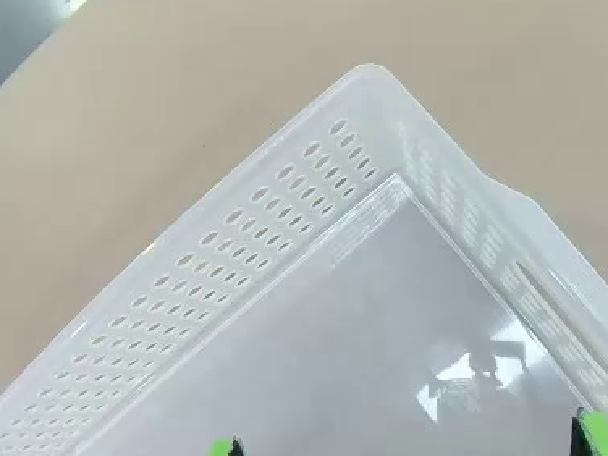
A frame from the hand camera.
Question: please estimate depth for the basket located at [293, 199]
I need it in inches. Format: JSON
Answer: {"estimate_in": 8.6}

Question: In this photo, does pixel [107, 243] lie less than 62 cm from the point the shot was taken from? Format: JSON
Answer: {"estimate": true}

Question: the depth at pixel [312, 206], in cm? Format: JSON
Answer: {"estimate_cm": 23.1}

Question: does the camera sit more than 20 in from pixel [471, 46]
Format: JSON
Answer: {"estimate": false}

